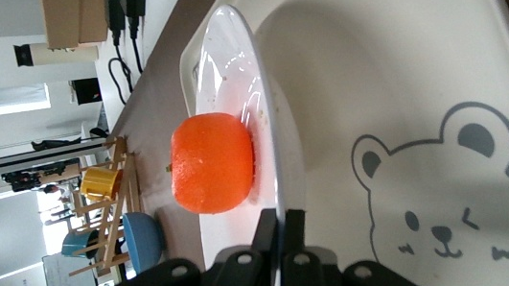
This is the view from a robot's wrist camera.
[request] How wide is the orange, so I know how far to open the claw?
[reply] Approximately 2.1 inches.
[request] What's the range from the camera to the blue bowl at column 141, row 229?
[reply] Approximately 29.0 inches.
